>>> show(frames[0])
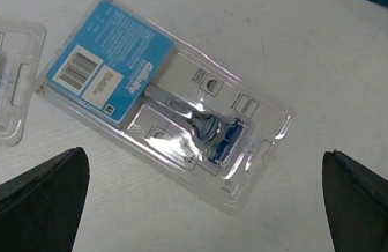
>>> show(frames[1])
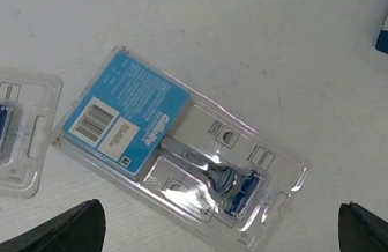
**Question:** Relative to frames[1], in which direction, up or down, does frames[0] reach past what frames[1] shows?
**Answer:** down

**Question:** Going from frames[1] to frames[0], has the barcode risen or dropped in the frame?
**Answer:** risen

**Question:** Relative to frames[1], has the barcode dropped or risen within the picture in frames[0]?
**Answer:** risen

